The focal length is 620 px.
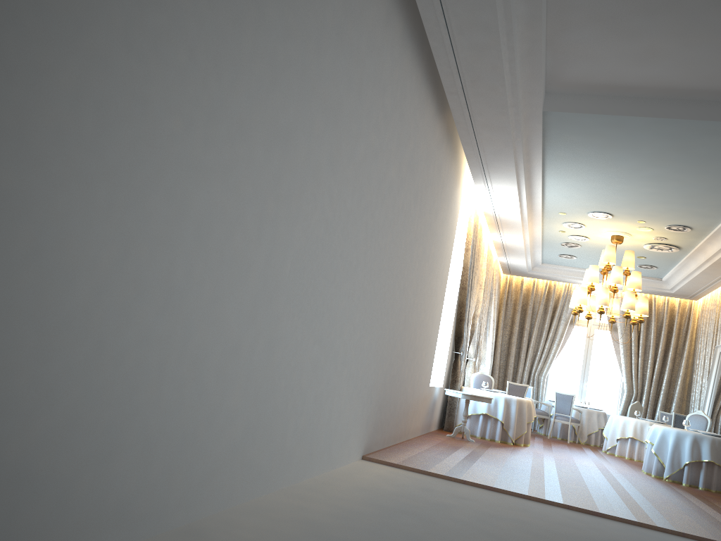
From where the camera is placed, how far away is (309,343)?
4676 millimetres

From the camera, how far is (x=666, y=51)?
6.27 metres

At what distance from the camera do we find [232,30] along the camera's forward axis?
3091 mm

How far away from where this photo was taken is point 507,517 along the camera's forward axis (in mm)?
5061

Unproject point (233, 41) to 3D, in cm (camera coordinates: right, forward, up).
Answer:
(-63, 311, 114)

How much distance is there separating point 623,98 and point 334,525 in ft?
19.5

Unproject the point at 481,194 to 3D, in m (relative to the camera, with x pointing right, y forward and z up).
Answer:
(2.05, 10.52, 1.28)

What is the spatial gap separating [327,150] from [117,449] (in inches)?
101

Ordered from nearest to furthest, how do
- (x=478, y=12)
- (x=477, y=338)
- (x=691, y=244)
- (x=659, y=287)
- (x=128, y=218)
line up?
(x=128, y=218) < (x=478, y=12) < (x=691, y=244) < (x=477, y=338) < (x=659, y=287)

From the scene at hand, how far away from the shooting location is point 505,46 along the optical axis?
19.3 feet

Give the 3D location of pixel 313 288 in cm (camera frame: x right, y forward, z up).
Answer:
(-35, 460, -13)

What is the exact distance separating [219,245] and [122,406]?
3.15 feet

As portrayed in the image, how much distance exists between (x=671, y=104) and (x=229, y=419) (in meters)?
6.23

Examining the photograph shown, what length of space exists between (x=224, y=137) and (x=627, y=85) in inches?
219

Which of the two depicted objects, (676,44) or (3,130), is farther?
(676,44)

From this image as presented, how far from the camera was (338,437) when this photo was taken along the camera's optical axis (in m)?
5.69

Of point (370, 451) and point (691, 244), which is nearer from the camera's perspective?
point (370, 451)

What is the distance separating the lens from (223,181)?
10.5 feet

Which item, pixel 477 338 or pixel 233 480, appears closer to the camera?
pixel 233 480

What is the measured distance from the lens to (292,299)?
4.26 metres

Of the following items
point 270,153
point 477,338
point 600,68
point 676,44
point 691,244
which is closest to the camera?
point 270,153

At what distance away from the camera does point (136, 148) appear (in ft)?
8.32

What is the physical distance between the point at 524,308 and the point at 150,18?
633 inches
